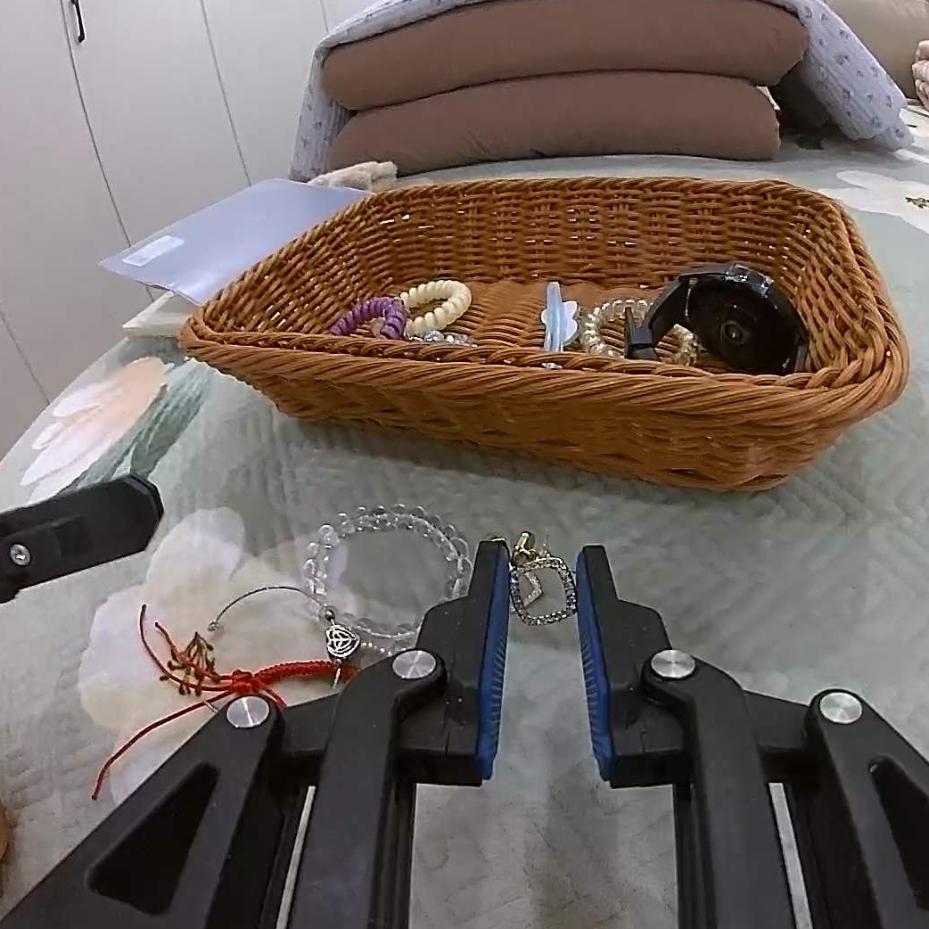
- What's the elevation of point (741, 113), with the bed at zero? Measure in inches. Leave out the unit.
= 2.1
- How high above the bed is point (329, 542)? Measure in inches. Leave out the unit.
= 0.0
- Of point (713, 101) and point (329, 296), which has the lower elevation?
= point (329, 296)
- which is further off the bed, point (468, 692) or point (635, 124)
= point (468, 692)
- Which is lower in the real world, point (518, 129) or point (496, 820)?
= point (496, 820)
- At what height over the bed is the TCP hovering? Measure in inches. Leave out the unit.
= 1.3
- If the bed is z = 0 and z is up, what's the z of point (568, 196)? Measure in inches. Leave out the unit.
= 2.2
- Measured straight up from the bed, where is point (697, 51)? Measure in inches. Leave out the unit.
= 5.0
